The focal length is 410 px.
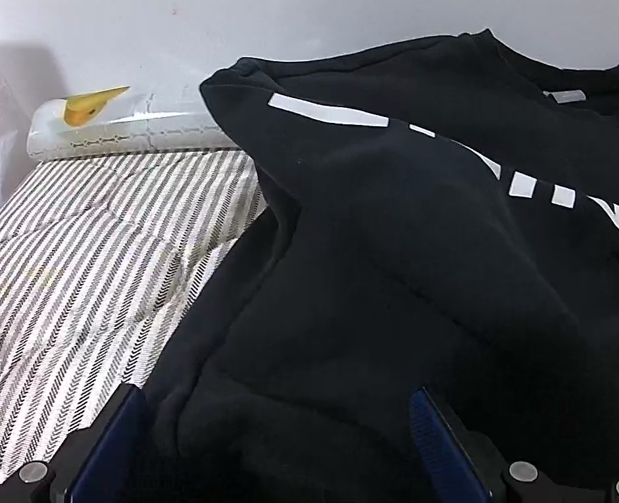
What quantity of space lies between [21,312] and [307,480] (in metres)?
0.158

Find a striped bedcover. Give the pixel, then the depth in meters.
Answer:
(35, 299), 0.167 meters

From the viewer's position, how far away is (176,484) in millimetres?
95

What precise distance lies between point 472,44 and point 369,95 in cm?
10.6

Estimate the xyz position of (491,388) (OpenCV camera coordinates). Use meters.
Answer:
(0.060, 0.043, 0.116)

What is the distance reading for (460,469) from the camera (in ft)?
0.246

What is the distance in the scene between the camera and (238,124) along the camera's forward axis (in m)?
0.178

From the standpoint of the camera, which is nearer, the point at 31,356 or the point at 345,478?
the point at 345,478

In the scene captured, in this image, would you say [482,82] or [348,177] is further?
[482,82]

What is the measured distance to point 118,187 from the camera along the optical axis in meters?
0.239

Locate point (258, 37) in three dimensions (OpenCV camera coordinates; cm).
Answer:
(-3.7, -16.9, 28.6)

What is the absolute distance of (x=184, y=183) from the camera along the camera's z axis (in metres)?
0.238

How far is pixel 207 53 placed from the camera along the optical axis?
0.964ft

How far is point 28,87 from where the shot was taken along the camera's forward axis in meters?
0.296

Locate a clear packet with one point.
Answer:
[126, 128]

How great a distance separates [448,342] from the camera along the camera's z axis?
0.125m

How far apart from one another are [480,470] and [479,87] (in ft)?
0.841

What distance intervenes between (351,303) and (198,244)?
9.6cm

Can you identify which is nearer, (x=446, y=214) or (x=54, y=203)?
(x=446, y=214)
